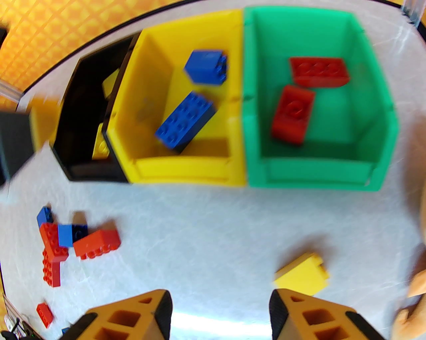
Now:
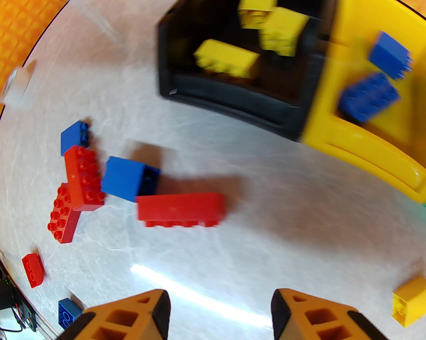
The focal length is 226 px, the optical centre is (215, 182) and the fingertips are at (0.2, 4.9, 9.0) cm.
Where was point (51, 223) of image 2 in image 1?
[45, 276]
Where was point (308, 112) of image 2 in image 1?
[120, 166]
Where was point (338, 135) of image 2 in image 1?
[142, 171]
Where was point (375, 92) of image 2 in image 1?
[183, 116]
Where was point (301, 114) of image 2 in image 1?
[119, 168]
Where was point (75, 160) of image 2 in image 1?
[45, 231]
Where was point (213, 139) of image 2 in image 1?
[105, 198]
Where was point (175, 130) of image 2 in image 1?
[88, 198]
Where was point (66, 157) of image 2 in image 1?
[40, 231]
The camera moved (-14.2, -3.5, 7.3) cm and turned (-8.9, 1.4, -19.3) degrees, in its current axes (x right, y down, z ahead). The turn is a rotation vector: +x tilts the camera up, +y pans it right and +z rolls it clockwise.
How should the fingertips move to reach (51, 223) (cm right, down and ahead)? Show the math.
Same point in image 1: (45, 276)
Lens distortion: too large to triangulate
Estimated depth ≈ 20.1 cm
Right of the camera ≈ -19.0 cm
Down from the camera ≈ 4.7 cm
From the fingertips = (right, down, depth) - fingertips = (-19.0, 4.7, 20.1) - (0.2, 4.9, 9.0) = (-19.2, -0.2, 11.1) cm
Would closing now pinch that exact spot? no
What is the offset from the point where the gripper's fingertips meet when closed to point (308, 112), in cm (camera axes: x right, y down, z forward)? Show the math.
Same point in image 1: (120, 166)
Lens distortion: too large to triangulate
Estimated depth ≈ 12.6 cm
Right of the camera ≈ 5.8 cm
Down from the camera ≈ -4.4 cm
From the fingertips = (right, down, depth) - fingertips = (5.8, -4.4, 12.6) - (0.2, 4.9, 9.0) = (5.6, -9.3, 3.6) cm
Would closing now pinch that exact spot? no
